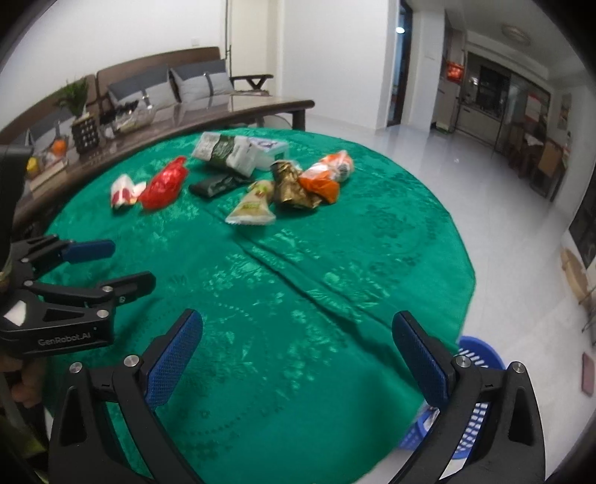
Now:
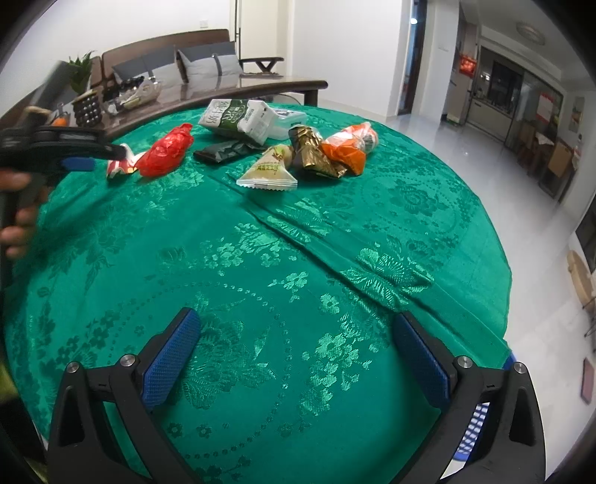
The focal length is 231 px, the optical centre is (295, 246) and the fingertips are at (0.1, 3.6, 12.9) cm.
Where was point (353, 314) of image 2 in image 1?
[316, 324]
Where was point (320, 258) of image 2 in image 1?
[292, 282]
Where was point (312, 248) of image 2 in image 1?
[286, 273]
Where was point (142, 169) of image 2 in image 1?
[144, 202]
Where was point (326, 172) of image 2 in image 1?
[302, 204]
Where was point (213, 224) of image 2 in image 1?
[208, 255]
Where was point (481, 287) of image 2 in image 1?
[436, 300]
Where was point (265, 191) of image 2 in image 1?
[250, 226]
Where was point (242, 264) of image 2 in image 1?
[232, 287]
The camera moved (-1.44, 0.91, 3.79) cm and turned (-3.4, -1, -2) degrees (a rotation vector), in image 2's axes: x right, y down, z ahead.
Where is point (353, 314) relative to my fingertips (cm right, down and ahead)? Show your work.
Match in image 1: (316, 324)
Lens distortion: small
With the camera's turn undone = (316, 324) rotated by (3.4, 1, 2) degrees = (317, 310)
Parallax in x = 317 - 353 = -36 px
Pixels from centre = 317 - 295 = 22 px
Depth = (focal length * move right - pixels from centre * move ahead) / parallax = (231 * (-1.44) - 22 * 3.79) / (-36) = (-332.64 - 83.38) / (-36) = -416.02 / (-36) = 11.6 cm
Right of the camera ≈ 3.1 cm
Down from the camera ≈ 3.6 cm
From the fingertips = (right, down, depth) - fingertips = (3.1, 3.6, 11.6) - (0.1, 3.6, 12.9) = (3.0, 0.0, -1.3) cm
Between the fingers? maybe
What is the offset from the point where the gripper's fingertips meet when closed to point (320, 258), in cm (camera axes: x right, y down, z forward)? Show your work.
Match in image 1: (292, 282)
Lens distortion: small
With the camera's turn undone = (292, 282) rotated by (3.4, 1, 2) degrees = (295, 268)
Parallax in x = 295 - 320 = -25 px
Pixels from centre = 295 - 295 = 0 px
Depth = (focal length * move right - pixels from centre * move ahead) / parallax = (231 * (-1.44) - 0 * 3.79) / (-25) = (-332.64 - 0) / (-25) = -332.64 / (-25) = 13.3 cm
Right of the camera = (x - centre x) * depth / focal length = (320 - 295) * 13.3 / 231 = 1.4 cm
Down from the camera = (y - centre y) * depth / focal length = (258 - 246) * 13.3 / 231 = 0.7 cm
From the fingertips = (right, down, depth) - fingertips = (1.4, 0.7, 13.3) - (0.1, 3.6, 12.9) = (1.3, -2.9, 0.4) cm
Between the fingers? no
